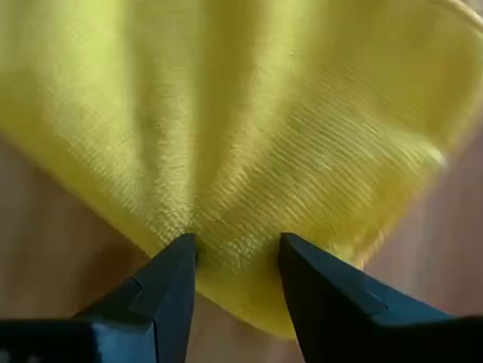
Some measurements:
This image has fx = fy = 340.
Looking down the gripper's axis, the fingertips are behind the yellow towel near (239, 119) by 0.9 in.
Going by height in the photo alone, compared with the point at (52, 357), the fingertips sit higher.
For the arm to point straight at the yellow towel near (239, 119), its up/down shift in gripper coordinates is 1.4 in up.
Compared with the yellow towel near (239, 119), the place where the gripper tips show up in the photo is lower.
